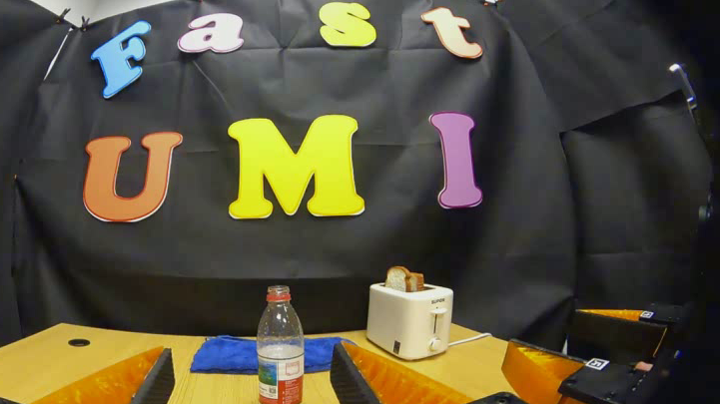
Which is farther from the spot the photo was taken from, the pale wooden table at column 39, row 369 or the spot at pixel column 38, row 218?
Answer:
The spot at pixel column 38, row 218 is the farther one.
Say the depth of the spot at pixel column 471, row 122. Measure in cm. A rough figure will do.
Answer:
The camera is 84 cm from the spot at pixel column 471, row 122.
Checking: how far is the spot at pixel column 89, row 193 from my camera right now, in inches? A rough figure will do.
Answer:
Estimated at 23 in.
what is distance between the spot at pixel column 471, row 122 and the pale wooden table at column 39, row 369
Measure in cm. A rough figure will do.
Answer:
~118 cm
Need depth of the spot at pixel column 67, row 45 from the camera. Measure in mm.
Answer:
648 mm.
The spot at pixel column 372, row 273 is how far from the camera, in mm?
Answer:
Approximately 745 mm.
